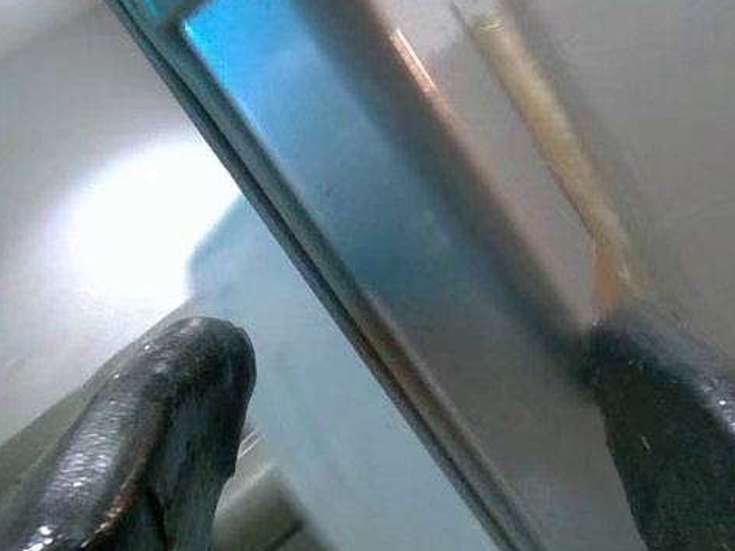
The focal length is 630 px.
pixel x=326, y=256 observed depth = 10.0 cm
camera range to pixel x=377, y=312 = 10.0 cm
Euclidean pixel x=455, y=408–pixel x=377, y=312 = 2.0 cm
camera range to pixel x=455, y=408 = 10.1 cm
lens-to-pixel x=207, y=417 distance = 8.0 cm
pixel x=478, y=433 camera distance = 10.0 cm
